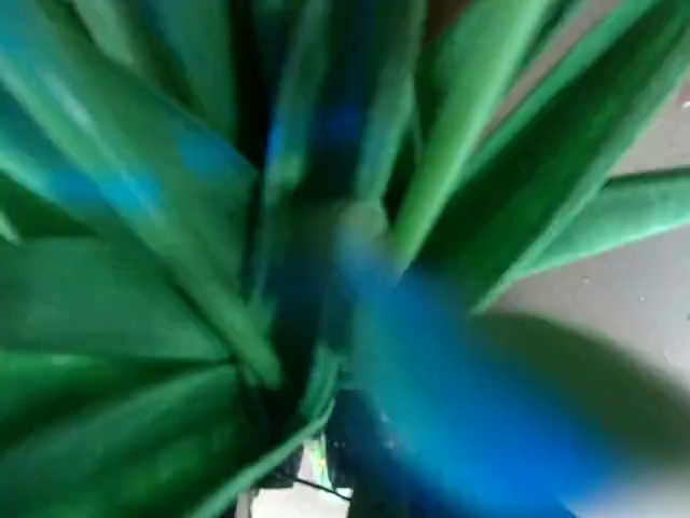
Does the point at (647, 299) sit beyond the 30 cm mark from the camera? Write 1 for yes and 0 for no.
0
